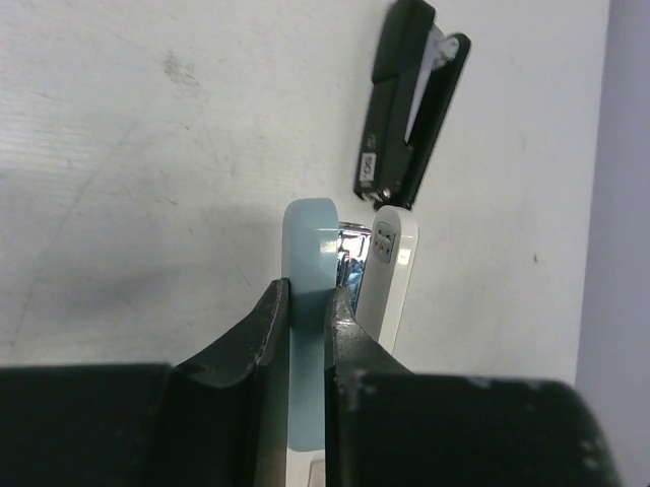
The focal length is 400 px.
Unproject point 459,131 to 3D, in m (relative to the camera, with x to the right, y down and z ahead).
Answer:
(0.123, -0.105, 0.359)

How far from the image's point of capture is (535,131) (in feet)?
1.490

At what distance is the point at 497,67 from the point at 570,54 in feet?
0.624

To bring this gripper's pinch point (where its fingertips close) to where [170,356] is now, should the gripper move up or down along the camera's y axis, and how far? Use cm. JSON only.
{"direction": "down", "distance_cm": 4.1}

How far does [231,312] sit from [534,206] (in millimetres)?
397

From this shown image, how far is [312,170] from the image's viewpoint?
25.9cm

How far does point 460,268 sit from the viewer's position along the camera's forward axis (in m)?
0.380

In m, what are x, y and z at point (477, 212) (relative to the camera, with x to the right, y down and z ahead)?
(0.152, -0.035, 0.391)

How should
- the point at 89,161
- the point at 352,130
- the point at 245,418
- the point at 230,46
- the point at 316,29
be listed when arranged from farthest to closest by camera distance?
the point at 352,130 → the point at 316,29 → the point at 230,46 → the point at 89,161 → the point at 245,418

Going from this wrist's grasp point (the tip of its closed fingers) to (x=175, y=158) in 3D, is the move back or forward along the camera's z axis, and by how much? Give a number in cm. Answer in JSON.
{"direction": "forward", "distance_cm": 5.3}

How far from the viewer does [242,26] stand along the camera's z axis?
0.218 meters

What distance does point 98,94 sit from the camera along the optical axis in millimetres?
178

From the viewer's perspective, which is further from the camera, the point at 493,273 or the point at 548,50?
the point at 548,50

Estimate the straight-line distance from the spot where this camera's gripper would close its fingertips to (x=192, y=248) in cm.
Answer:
9.2

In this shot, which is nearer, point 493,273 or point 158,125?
point 158,125

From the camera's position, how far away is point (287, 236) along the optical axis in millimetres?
139

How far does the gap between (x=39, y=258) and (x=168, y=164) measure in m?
0.071

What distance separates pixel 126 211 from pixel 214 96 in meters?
0.076

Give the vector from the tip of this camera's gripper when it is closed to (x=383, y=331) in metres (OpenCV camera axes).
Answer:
(0.029, 0.016, 0.010)

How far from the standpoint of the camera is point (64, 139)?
0.564ft

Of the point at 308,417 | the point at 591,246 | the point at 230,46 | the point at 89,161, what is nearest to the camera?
the point at 308,417

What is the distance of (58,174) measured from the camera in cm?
17.2

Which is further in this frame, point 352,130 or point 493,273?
point 493,273

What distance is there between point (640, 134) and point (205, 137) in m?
0.643

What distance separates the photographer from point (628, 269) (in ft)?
1.945

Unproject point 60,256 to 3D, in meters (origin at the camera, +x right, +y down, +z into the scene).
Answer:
(-0.116, 0.004, 0.175)

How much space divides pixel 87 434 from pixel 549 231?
1.861 feet
